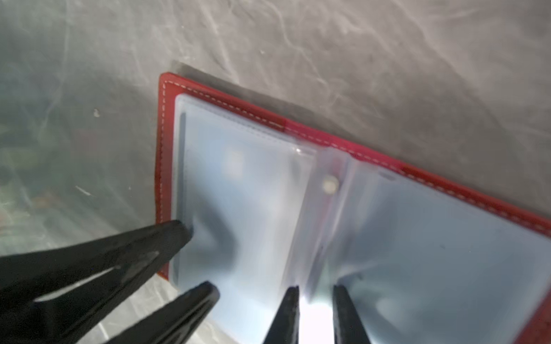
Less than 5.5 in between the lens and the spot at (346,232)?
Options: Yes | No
Yes
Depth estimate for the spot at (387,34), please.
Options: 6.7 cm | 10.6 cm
6.7 cm
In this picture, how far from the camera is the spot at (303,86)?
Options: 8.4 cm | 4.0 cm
8.4 cm
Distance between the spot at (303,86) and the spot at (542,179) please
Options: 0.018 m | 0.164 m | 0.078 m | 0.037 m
0.078 m
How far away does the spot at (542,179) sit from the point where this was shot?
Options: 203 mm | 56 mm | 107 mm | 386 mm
56 mm
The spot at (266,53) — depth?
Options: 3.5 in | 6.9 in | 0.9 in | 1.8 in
3.5 in
